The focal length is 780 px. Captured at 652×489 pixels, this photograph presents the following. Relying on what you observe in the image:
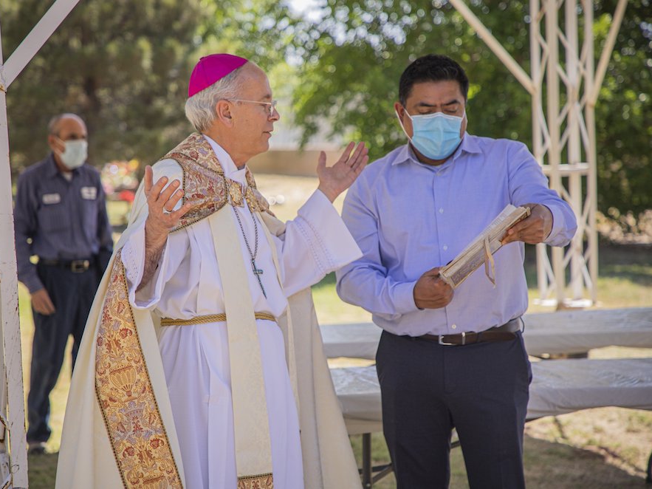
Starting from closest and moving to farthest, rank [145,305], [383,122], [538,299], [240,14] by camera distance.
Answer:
[145,305] < [538,299] < [383,122] < [240,14]

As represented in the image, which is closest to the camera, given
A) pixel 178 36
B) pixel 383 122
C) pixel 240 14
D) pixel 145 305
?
pixel 145 305

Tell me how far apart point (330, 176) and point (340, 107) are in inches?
507

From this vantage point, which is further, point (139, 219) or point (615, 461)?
point (615, 461)

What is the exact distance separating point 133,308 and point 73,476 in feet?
2.09

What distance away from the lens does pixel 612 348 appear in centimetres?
792

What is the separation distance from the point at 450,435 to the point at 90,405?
1413 millimetres

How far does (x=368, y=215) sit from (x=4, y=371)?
1524mm

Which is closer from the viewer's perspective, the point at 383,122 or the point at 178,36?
the point at 383,122

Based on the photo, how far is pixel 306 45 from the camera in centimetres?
1626

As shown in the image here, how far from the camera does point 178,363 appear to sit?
286cm

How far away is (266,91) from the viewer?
2980 millimetres

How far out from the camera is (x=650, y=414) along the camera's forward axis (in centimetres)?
616

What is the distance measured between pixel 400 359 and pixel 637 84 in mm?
12814

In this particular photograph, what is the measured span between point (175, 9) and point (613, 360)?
64.4ft

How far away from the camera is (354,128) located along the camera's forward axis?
16696mm

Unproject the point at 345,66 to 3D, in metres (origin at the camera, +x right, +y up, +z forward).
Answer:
(0.38, 3.54, 15.47)

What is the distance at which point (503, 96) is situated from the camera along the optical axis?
14.3 metres

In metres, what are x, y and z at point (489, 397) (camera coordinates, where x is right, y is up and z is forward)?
(0.62, -0.58, 2.95)

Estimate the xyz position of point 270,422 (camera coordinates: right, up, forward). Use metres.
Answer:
(-0.21, -0.66, 2.89)

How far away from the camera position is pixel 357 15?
15.4 metres

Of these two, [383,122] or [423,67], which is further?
[383,122]

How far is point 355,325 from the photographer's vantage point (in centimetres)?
560
